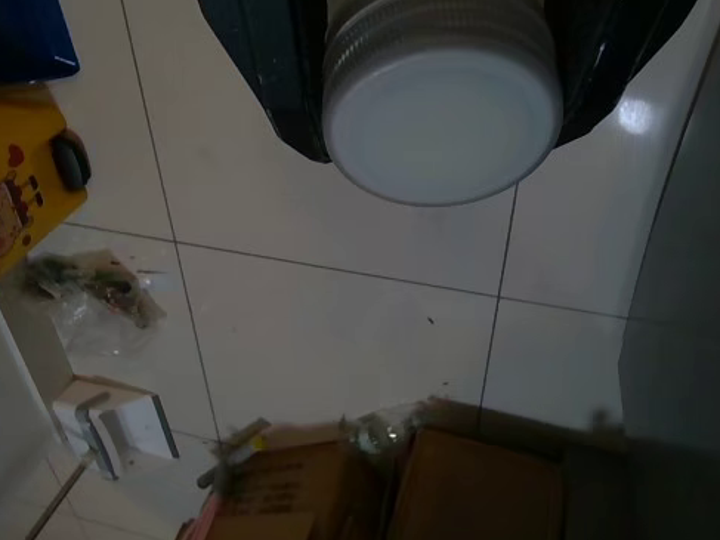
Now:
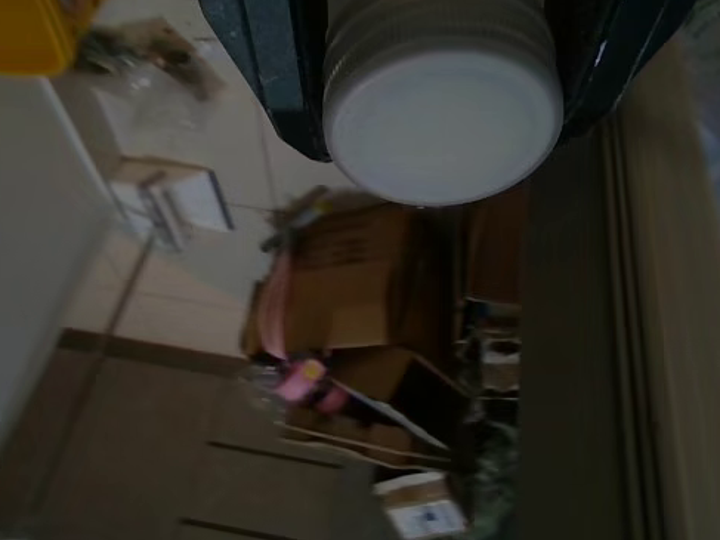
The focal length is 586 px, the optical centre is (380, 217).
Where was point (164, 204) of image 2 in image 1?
[103, 429]
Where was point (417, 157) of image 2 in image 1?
moved
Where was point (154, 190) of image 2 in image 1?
[93, 413]
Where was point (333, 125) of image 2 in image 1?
on the gripper
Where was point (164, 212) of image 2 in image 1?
[102, 436]
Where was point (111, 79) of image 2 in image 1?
[54, 305]
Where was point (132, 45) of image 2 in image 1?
[79, 273]
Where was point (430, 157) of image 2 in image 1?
moved
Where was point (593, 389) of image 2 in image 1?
out of view
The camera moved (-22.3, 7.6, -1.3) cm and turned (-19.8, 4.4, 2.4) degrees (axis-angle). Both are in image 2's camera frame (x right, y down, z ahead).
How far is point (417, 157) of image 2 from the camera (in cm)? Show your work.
In image 1: it moved, so can't triangulate
Estimated depth ~ 8.5 cm
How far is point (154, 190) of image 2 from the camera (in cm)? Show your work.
In image 1: (93, 413)
Lens distortion: small
Without the rotation = (93, 413) rotated by (19.8, -4.4, -2.4) degrees = (57, 219)
Parallax in x = 57 - 154 = -97 px
Pixels from centre = 57 - 380 = -323 px
Depth = (focal length * move right - pixels from centre * move ahead) / parallax = (586 * (-22.3) - (-323) * (-1.3)) / (-97) = (-13067.8 - 419.9) / (-97) = -13487.7 / (-97) = 139.0 cm
